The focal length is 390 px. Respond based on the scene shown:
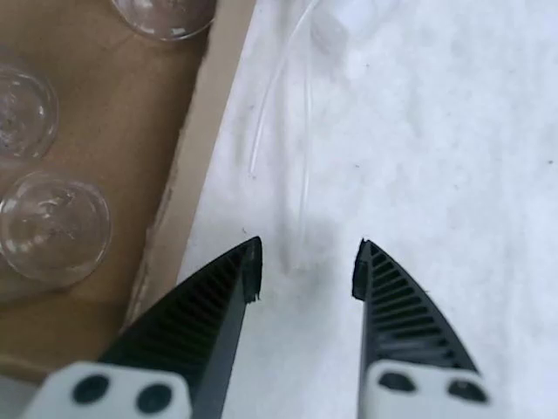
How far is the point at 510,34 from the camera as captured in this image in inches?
5.82

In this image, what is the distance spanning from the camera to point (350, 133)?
145 mm

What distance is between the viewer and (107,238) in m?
0.14

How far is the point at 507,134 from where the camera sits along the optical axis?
0.476 ft

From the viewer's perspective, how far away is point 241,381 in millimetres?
139

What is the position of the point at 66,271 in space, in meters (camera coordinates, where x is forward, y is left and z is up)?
(0.141, 0.079, -0.022)

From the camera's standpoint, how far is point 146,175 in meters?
0.14

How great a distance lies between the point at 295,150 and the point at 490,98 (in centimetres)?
7.5

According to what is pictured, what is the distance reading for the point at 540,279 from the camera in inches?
5.56

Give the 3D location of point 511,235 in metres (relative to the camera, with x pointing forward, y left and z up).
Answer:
(0.143, -0.081, -0.009)

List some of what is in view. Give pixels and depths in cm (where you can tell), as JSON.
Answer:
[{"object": "white table", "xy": [453, 132], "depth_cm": 14.5}, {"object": "thin clear tube", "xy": [304, 181]}]

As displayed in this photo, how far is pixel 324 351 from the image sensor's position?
141mm

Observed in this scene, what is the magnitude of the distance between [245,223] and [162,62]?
6.7 centimetres

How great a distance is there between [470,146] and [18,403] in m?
0.18

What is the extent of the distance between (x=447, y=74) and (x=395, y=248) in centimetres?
6.7
